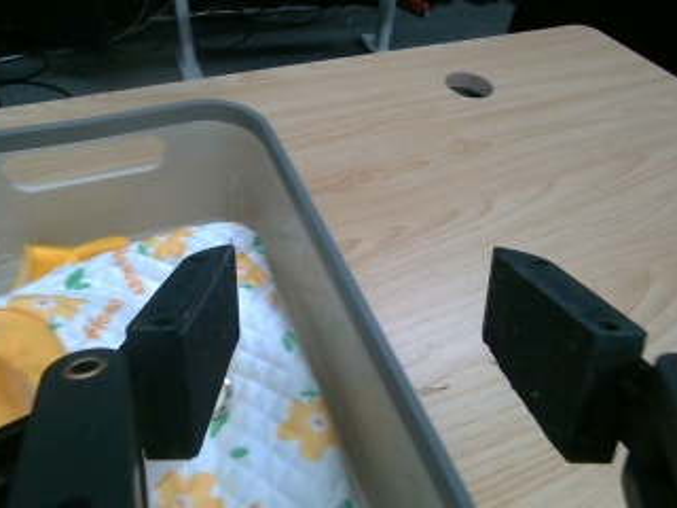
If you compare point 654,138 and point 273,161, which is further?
point 654,138

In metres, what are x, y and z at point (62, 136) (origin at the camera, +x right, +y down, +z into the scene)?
(-0.143, -0.061, 0.230)

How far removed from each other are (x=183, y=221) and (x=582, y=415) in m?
0.267

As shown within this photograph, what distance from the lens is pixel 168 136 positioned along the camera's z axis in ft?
0.846

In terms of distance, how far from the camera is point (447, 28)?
6.725 feet

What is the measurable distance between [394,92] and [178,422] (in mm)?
428

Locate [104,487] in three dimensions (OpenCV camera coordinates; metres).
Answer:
(-0.024, 0.024, 0.046)

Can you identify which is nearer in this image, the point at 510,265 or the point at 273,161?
the point at 510,265

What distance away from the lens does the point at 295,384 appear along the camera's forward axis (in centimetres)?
21.1

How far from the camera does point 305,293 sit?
227 mm

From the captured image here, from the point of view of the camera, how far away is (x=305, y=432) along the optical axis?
7.81 inches

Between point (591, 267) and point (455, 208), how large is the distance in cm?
10.2

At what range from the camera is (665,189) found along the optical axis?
0.394 metres

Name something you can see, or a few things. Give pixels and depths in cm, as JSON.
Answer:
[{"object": "grey plastic bin", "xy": [335, 286], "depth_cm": 19.5}]

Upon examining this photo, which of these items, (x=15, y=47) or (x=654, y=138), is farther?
(x=15, y=47)

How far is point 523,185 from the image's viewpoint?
379 millimetres

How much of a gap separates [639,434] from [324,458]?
148mm

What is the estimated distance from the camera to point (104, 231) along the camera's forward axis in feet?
0.910
